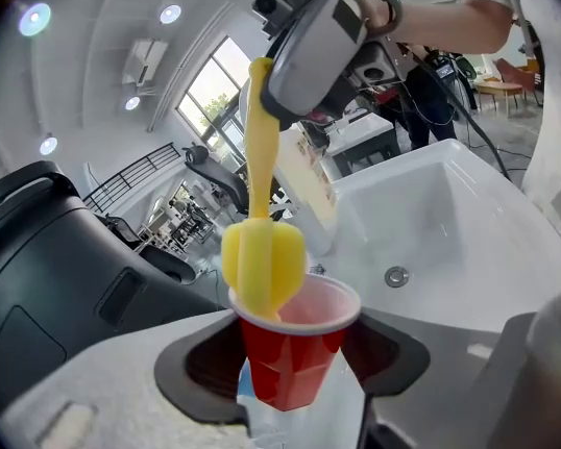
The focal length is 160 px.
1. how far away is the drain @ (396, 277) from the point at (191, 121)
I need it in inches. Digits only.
262.8
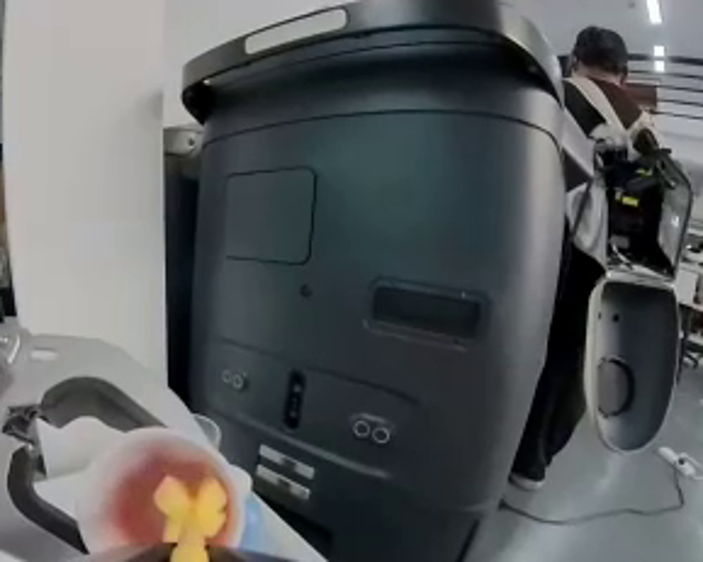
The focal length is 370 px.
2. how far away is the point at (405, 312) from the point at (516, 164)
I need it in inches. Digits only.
7.8
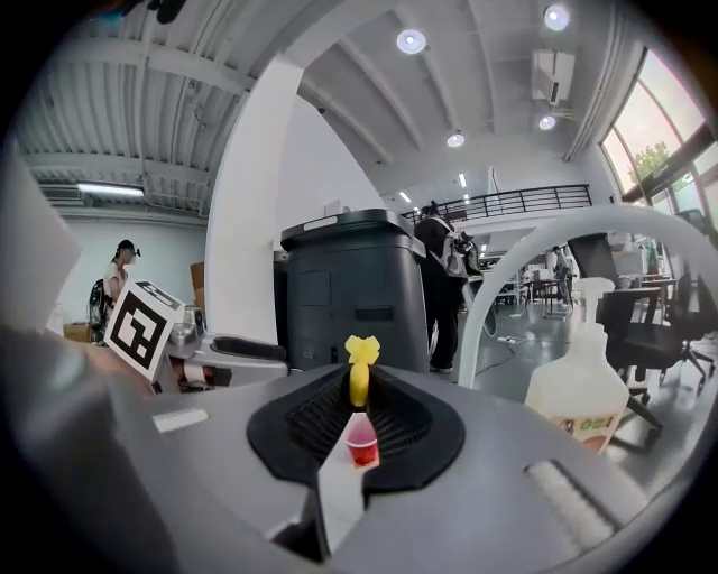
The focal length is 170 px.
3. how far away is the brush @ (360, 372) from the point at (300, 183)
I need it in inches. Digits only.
81.2
